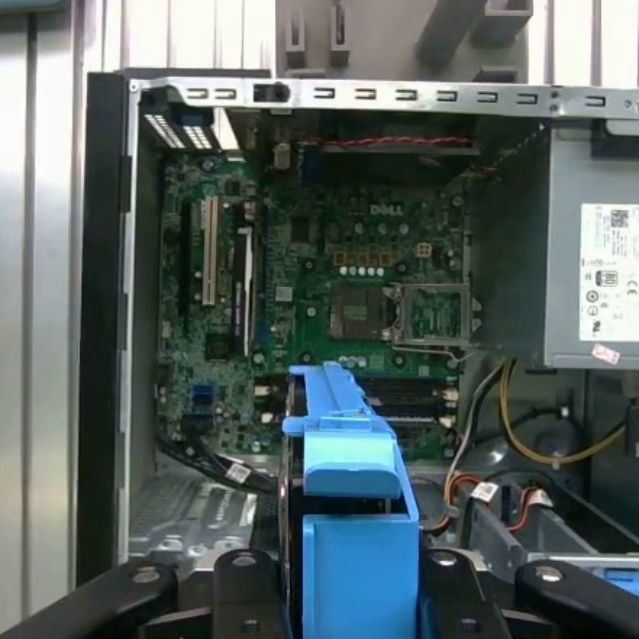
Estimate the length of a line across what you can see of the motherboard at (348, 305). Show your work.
True span ~ 24.5 cm
Opposite edges: (161, 299), (471, 309)
Span in the image = sqrt((471 - 161)**2 + (309 - 299)**2) = 310 px
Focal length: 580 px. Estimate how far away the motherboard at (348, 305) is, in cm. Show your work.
Depth = focal length * true span / span in the image = 580 * 24.5 / 310 = 45.8 cm
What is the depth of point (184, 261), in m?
0.462
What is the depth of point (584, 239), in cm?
32.4
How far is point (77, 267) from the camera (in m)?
0.487
